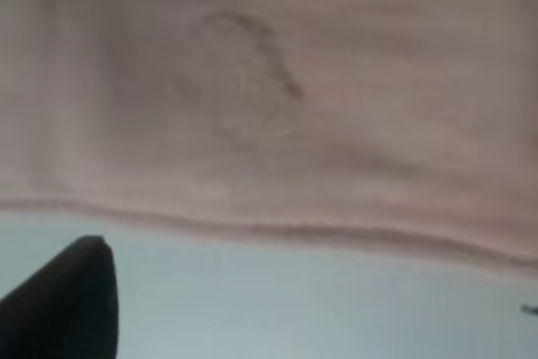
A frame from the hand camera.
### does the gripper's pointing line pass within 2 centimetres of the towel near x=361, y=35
No.

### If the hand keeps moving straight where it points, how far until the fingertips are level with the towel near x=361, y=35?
1.6 inches.

